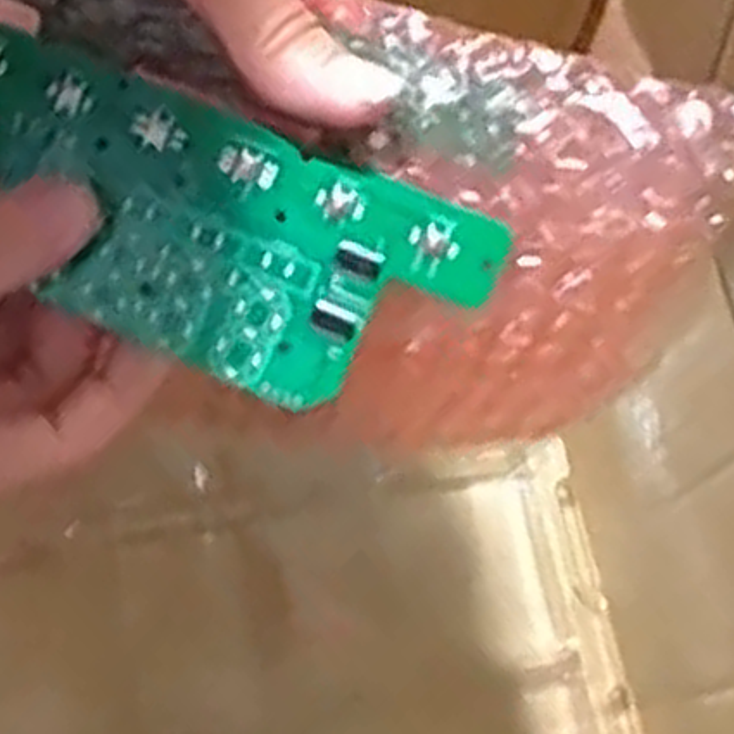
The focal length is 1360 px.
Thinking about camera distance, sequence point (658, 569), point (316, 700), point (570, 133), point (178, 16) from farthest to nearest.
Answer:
point (316, 700) > point (658, 569) > point (178, 16) > point (570, 133)

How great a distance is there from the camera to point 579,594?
68.1cm

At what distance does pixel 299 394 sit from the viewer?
0.297 metres

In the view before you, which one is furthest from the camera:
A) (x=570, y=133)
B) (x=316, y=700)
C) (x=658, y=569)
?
(x=316, y=700)

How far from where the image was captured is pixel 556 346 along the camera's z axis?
0.305 m

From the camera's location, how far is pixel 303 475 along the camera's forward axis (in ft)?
2.279

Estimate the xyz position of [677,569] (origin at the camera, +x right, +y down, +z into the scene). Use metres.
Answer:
(0.128, 0.084, 0.582)

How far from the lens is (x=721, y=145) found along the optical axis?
269 mm

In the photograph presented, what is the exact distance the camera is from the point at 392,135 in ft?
0.955

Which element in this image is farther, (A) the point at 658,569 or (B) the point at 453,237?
(A) the point at 658,569

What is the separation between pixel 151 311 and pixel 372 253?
51 millimetres

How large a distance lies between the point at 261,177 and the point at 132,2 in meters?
0.055

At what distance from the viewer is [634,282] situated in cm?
28.8

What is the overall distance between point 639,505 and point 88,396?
1.199 ft

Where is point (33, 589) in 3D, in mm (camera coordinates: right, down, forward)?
(-171, 115, 690)

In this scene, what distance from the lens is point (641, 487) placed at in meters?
0.604

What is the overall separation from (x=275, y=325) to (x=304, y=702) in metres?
0.487

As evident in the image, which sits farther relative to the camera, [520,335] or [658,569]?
[658,569]

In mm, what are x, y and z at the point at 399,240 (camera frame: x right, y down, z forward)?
(7, -27, 291)

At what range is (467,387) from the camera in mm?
323

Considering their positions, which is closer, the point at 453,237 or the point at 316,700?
the point at 453,237

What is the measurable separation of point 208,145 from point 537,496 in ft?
1.393

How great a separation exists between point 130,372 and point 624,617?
0.409 m
